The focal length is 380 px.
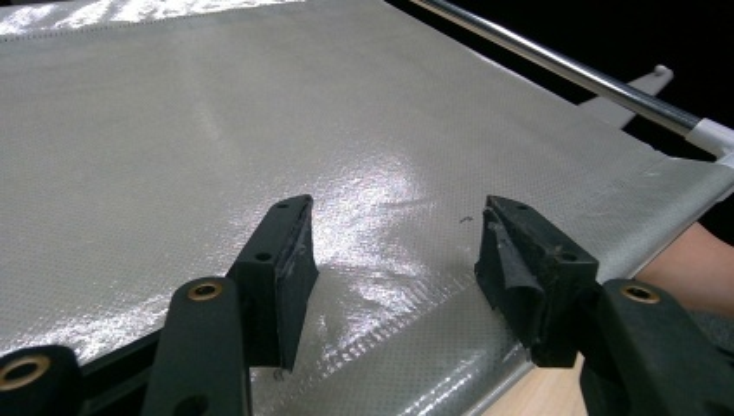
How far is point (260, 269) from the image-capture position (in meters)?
0.074

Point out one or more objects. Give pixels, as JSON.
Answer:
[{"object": "silver sheet", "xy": [262, 130]}]

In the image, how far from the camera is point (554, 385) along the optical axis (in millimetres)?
270

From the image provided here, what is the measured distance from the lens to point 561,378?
0.899 ft

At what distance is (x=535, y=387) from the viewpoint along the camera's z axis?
0.269 metres

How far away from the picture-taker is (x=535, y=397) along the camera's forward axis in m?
0.264
